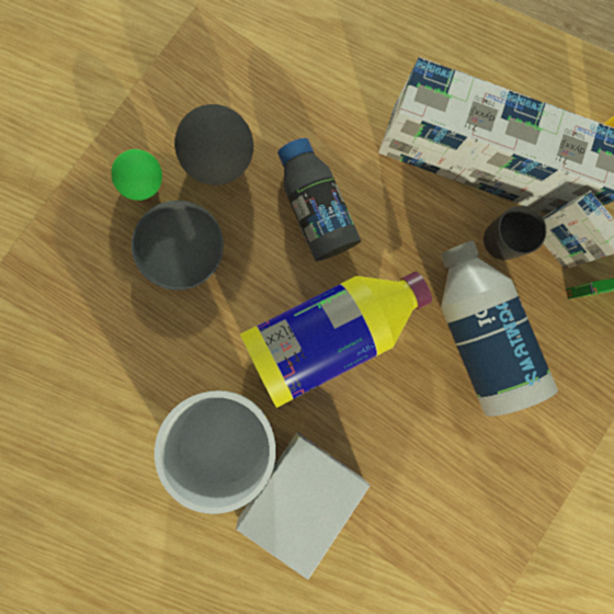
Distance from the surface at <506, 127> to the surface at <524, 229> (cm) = 11
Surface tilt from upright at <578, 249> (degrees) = 0
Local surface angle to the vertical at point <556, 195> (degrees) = 0
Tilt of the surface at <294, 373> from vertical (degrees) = 64
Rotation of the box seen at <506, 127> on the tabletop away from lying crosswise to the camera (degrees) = 19
